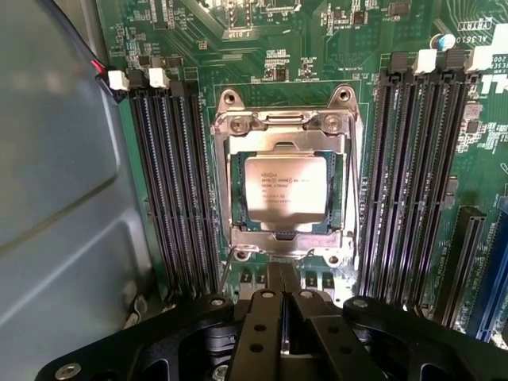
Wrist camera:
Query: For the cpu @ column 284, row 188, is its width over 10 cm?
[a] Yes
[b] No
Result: [b]
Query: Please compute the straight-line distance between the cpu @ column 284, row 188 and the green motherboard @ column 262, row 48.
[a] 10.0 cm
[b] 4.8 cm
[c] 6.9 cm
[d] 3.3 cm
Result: [c]
